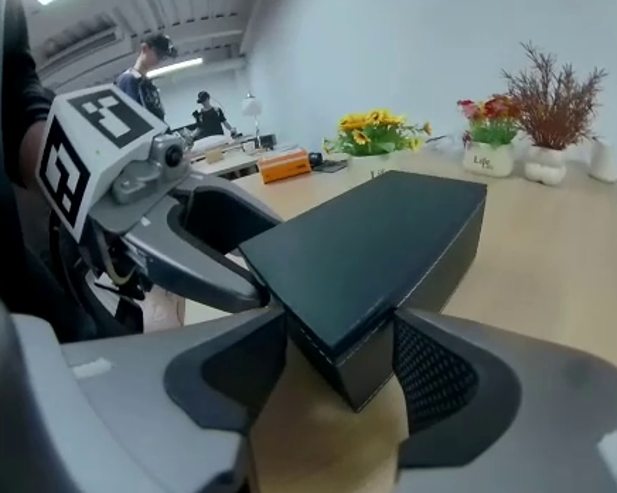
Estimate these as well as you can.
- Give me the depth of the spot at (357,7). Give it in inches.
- 29.9 in
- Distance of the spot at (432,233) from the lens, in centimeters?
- 11.3 cm
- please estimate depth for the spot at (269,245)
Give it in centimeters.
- 15.7 cm
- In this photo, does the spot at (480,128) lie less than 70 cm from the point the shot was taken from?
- yes
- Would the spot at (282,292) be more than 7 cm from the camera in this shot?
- yes
